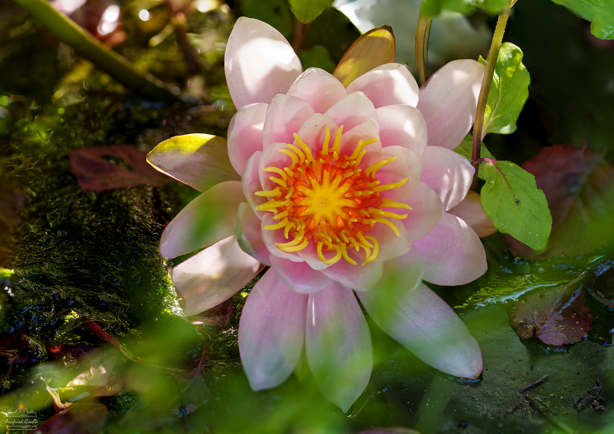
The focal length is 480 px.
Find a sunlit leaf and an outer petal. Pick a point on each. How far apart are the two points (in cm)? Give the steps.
Sunlit leaf: at (516, 203), depth: about 12.6 cm
Outer petal: at (338, 345), depth: about 12.5 cm
Gap in the image plane: about 5.9 cm
Depth gap = 12.6 - 12.5 = 0.1 cm
Straight-line distance = sqrt(gap in the image plane^2 + depth gap^2) = sqrt(5.9^2 + 0.1^2) = 5.9 cm
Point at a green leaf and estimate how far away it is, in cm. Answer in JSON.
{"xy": [506, 91], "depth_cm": 13.5}
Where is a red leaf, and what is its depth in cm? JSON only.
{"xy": [110, 168], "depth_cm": 17.2}
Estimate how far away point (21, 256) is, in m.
0.145
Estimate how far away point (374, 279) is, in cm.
11.9
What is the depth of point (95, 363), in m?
0.132
